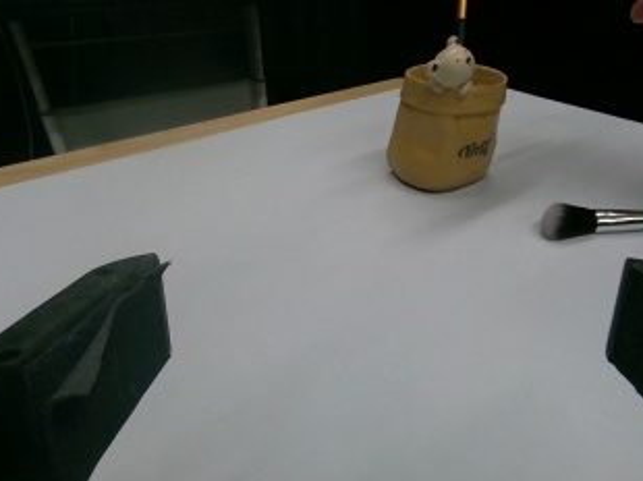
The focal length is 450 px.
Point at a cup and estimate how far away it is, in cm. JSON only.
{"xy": [444, 133], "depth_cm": 31.5}
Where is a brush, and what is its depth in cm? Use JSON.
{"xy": [569, 220], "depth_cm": 28.7}
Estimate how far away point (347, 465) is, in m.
0.167
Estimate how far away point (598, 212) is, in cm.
29.5
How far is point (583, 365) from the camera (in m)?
0.208
